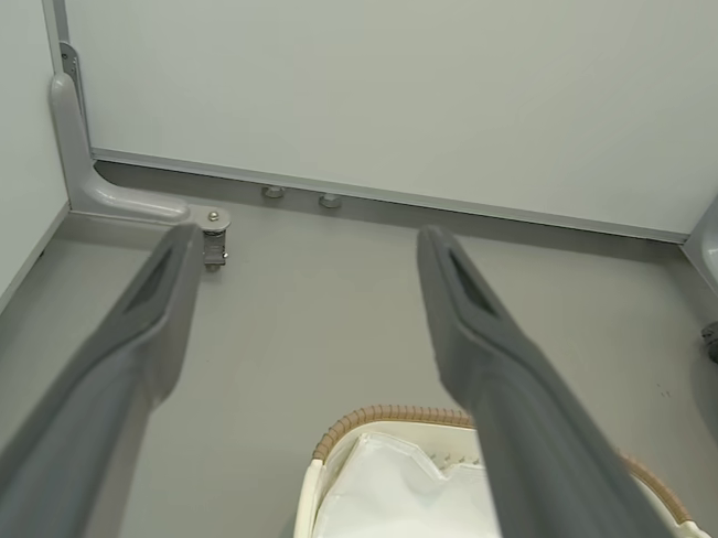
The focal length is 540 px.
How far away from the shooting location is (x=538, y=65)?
688mm

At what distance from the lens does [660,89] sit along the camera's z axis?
71.9 centimetres

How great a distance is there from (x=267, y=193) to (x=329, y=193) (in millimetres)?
116

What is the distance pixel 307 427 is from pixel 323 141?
384 millimetres

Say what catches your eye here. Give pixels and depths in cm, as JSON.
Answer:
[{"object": "basket", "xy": [310, 507], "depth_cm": 36.8}]

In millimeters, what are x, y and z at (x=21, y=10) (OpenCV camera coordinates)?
(-322, -248, 455)

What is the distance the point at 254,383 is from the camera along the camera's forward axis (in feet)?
2.03

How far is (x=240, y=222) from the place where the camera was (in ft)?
2.66

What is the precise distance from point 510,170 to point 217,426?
530 mm

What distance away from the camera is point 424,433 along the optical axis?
18.67 inches

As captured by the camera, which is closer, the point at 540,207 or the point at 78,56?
the point at 78,56

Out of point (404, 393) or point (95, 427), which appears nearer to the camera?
point (95, 427)

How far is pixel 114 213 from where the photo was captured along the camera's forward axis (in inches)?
25.91

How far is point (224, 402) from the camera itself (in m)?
0.59

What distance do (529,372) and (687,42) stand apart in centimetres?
77.1

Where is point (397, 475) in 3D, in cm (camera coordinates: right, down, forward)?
(3.2, 17.6, 48.4)

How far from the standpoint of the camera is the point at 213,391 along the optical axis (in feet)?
1.97

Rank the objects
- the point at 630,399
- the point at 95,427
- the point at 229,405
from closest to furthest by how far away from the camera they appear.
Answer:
the point at 95,427 → the point at 229,405 → the point at 630,399
